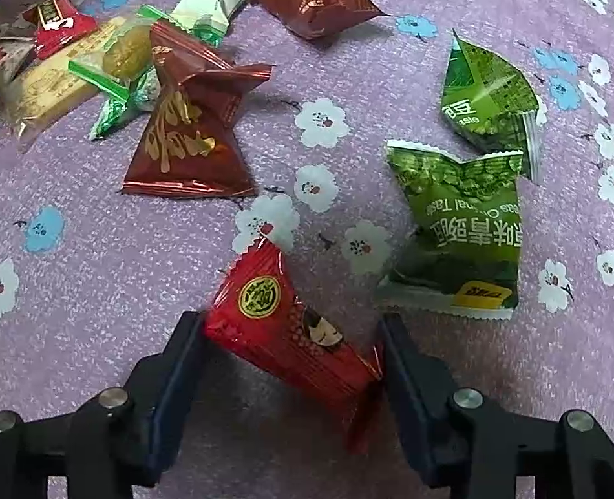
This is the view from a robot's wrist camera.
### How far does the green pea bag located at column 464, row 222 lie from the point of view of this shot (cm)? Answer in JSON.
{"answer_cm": 11.0}

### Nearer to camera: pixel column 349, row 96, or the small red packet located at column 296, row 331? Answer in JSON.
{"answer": "small red packet located at column 296, row 331"}

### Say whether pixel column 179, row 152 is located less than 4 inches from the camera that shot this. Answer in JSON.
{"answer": false}

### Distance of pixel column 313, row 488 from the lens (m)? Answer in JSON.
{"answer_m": 0.109}

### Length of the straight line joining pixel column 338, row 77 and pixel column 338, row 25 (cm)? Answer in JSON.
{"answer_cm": 2.4}

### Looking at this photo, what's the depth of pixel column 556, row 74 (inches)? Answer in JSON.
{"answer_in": 6.7}

